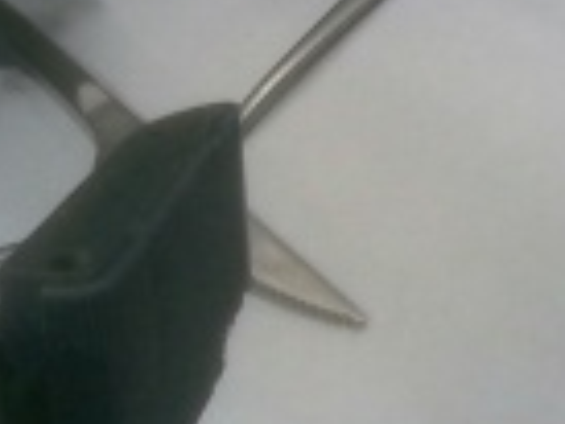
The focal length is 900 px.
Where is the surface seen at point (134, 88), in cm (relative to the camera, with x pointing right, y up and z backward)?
(-4.5, 3.9, -29.3)

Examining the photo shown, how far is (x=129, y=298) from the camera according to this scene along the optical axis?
73 mm

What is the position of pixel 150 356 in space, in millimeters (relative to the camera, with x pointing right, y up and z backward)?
(-10, -11, -77)

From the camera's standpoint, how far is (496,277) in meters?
0.21

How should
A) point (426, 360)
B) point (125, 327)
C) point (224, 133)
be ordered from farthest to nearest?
point (426, 360) > point (224, 133) > point (125, 327)

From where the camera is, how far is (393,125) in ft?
0.81

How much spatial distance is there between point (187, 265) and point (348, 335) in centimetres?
13.5

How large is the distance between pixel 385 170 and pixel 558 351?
70 mm

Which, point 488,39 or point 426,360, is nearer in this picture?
point 426,360

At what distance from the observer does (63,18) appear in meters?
0.33

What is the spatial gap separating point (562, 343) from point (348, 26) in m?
0.13

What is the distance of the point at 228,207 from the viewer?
9.4cm

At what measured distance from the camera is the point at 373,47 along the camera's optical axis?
0.886ft

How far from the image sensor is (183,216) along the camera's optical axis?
0.08m

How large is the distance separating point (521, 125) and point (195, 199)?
0.544 feet

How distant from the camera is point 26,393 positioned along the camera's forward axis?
0.239 feet

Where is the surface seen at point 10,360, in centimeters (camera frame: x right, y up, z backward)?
(-2.0, -1.1, -7.3)

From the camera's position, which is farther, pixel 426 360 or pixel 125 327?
pixel 426 360

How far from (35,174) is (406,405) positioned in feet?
0.46

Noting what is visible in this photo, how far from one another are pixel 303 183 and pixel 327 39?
0.05m

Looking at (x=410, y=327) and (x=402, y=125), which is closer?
(x=410, y=327)

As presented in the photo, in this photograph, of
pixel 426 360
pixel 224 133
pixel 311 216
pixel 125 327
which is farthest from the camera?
pixel 311 216

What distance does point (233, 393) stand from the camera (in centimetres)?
21.6
